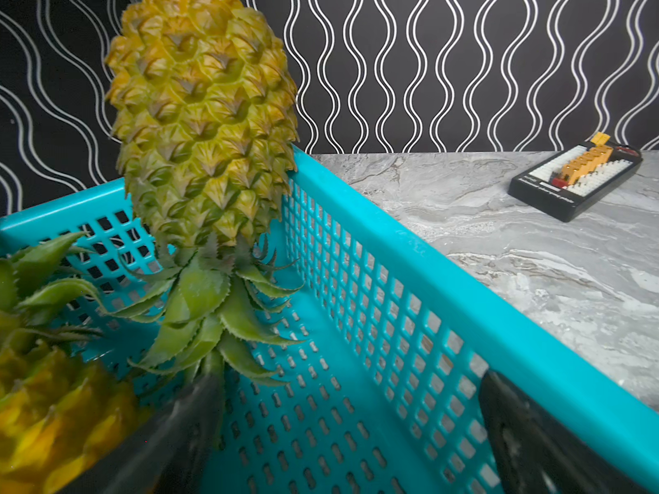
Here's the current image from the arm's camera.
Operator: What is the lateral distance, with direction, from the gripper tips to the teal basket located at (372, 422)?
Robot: Roughly 1.2 cm to the right for the teal basket.
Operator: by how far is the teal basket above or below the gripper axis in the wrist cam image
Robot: 7.8 cm down.
